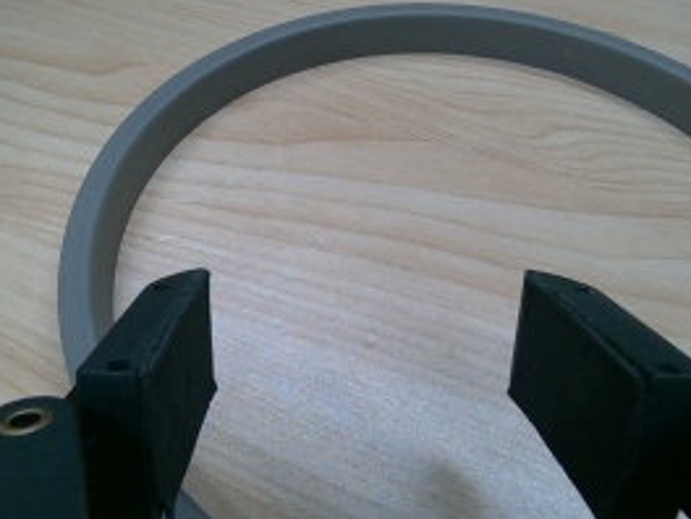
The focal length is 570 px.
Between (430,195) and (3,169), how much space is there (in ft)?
0.43

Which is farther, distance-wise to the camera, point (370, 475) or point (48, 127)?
point (48, 127)

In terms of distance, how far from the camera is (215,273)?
15.1cm

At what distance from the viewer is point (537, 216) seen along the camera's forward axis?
6.69 inches

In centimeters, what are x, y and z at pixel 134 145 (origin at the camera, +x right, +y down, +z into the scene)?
(-6.2, -3.3, 16.5)

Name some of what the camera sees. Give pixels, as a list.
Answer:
- ring (391, 30)

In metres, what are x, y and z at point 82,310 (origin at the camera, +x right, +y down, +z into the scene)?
(-0.056, 0.011, 0.117)

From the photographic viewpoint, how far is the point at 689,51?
23.1 cm

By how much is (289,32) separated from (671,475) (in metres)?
0.18

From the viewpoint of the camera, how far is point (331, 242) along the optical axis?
16.0 centimetres

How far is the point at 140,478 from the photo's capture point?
65mm

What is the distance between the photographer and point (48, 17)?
0.23 meters

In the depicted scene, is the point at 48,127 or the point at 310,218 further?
the point at 48,127

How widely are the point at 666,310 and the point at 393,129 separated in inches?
3.81

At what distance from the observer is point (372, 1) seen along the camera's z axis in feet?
0.81

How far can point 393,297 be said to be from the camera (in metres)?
0.15

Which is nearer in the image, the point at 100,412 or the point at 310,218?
the point at 100,412

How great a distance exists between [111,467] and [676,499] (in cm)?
6.9
